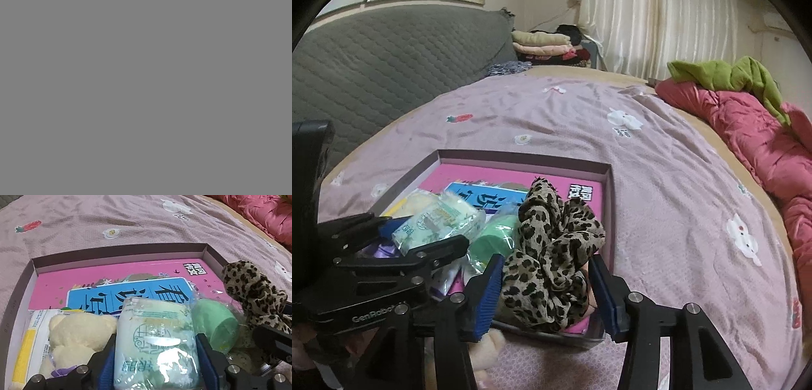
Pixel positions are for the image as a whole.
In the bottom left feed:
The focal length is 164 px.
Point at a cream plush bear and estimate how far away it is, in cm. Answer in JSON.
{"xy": [75, 335], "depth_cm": 10.8}
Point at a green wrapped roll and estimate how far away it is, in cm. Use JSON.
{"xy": [217, 324], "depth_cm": 12.3}
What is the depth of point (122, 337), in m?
0.10
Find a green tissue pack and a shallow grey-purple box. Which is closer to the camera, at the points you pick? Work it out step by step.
Green tissue pack: at (156, 343), depth ≈ 10.3 cm
Shallow grey-purple box: at (118, 252), depth ≈ 24.3 cm
Comparison: 10.3 < 24.3
Closer: green tissue pack
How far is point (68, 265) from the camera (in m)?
0.22
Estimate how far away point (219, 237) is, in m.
0.37
